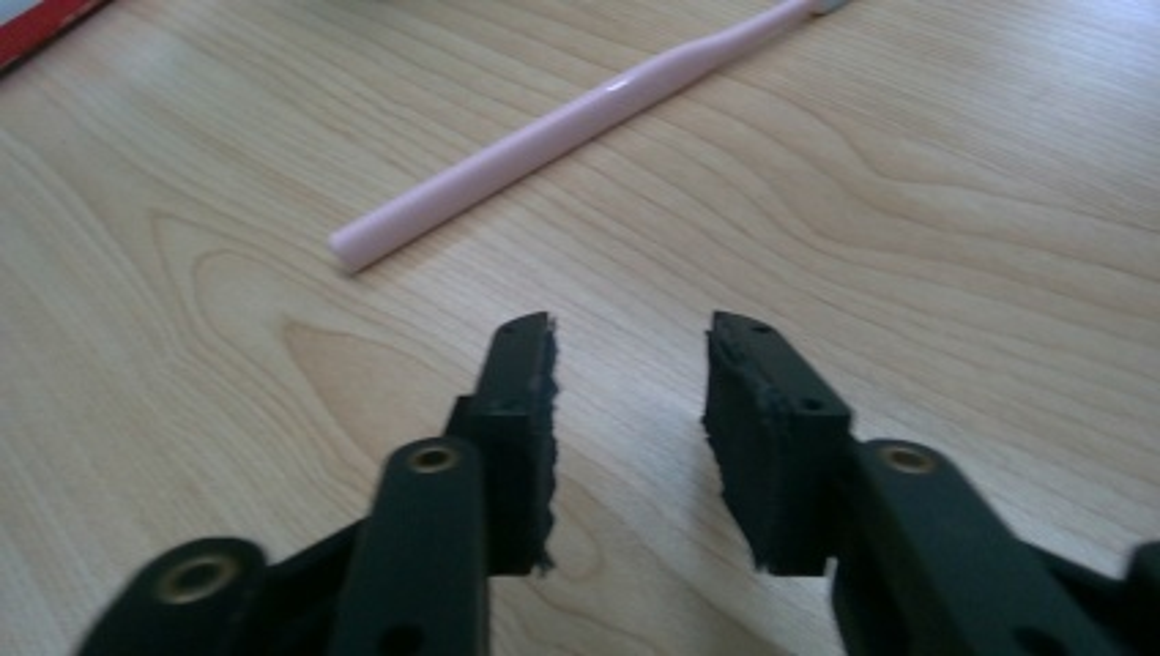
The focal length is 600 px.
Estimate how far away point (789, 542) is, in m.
0.08
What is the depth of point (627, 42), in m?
0.19
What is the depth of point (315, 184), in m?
0.18
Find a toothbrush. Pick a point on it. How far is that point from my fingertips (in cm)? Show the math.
Where the fingertips would meet: pixel (626, 362), depth ≈ 11.2 cm
Toothbrush: pixel (589, 116), depth ≈ 17.1 cm
Forward = object depth - fingertip depth = 17.1 - 11.2 = 5.9 cm
Right of the fingertips ≈ -0.6 cm
Down from the fingertips ≈ -6.7 cm
Total distance = √(forward² + right² + down²) = √(5.9² + (-0.6)² + (-6.7)²) = 8.9 cm
